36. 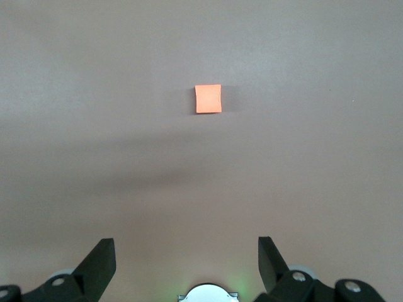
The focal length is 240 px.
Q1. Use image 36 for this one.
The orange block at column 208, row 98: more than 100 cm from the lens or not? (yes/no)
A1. no

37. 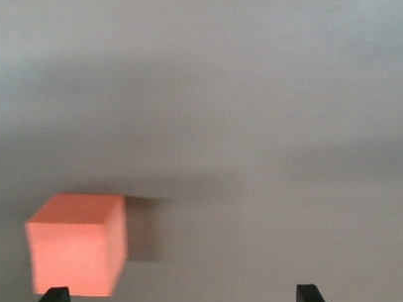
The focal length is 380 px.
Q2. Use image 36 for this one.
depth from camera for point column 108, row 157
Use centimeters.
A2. 66.1 cm

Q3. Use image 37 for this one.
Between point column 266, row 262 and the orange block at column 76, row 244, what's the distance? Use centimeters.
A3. 17.5 cm

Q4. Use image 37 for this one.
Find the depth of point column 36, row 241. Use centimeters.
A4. 27.6 cm

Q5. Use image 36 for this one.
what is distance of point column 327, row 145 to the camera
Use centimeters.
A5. 63.5 cm

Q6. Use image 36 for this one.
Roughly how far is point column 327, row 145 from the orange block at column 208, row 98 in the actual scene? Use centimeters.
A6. 33.5 cm

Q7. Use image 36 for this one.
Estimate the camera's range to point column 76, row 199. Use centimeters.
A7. 69.3 cm

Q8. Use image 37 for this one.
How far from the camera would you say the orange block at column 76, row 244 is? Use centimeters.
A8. 27.6 cm

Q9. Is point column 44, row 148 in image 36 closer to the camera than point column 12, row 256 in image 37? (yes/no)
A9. no

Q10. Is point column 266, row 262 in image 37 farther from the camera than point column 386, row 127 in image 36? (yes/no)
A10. no

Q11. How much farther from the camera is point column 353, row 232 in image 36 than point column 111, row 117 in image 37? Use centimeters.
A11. 36.5 cm

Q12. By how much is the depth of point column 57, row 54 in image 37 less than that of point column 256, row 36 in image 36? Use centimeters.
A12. 26.8 cm

